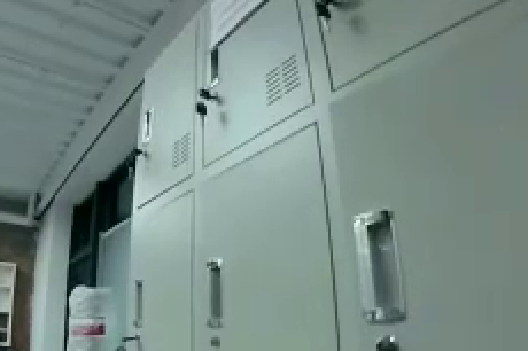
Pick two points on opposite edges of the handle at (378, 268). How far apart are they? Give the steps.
Real span ≈ 11.7 cm
Opposite edges: (371, 213), (385, 324)
Span in the image = sqrt((385 - 371)^2 + (324 - 213)^2) = 112 px
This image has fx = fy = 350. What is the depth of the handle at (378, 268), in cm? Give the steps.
Distance from the camera = focal length * real span / span in the image = 350 * 11.7 / 112 = 36.6 cm
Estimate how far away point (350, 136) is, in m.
0.397
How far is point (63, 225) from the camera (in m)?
4.237
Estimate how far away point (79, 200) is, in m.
4.233
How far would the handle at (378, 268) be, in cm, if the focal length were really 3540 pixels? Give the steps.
Distance from the camera = focal length * real span / span in the image = 3540 * 11.7 / 112 = 369.8 cm
